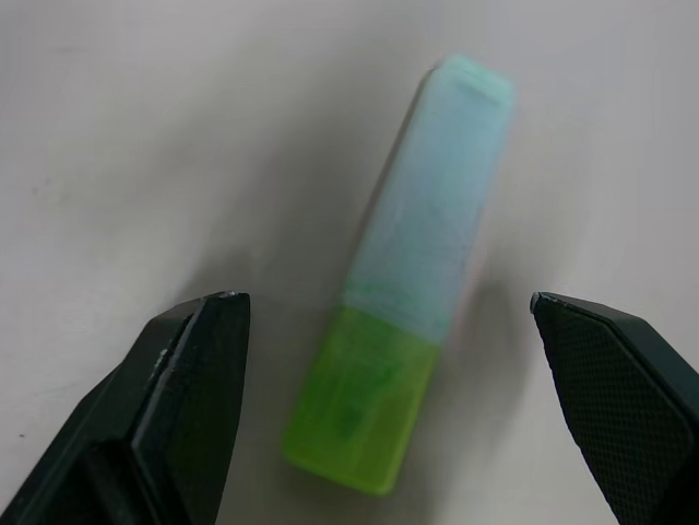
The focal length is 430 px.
> How far from the camera would you say the highlighter at 410,327 is, in mm? Answer in JSON.
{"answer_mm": 96}
> i need the depth for point 79,144
Give it in mm. Answer in JSON.
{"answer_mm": 97}
> Does the camera see point 649,416 at a greater distance than point 415,386? Answer in JSON.
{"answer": false}
> Point 471,181 is how far from the camera, in mm? Answer in JSON.
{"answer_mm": 109}
> Find the distance between point 403,370 and the camera. Give it in mm. Answer in JSON.
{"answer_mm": 93}
